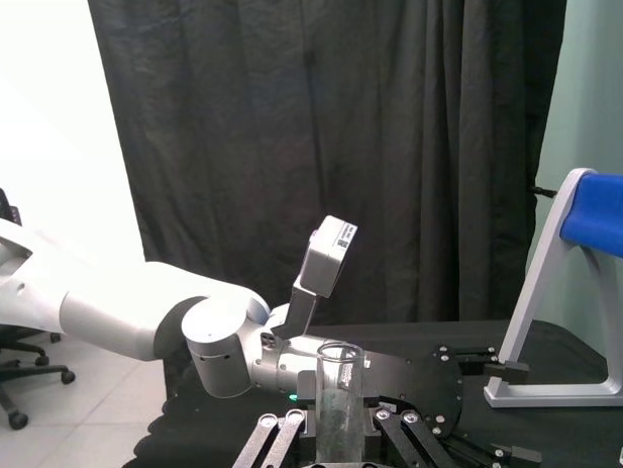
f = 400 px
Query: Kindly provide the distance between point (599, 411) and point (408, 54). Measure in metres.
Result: 0.876 m
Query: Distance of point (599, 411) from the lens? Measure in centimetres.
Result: 44.7 cm
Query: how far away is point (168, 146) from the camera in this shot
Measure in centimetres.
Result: 125.8 cm
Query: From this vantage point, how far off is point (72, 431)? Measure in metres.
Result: 1.620 m
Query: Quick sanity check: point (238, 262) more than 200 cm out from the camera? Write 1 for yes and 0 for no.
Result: 0
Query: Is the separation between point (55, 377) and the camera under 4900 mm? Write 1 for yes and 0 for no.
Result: 1
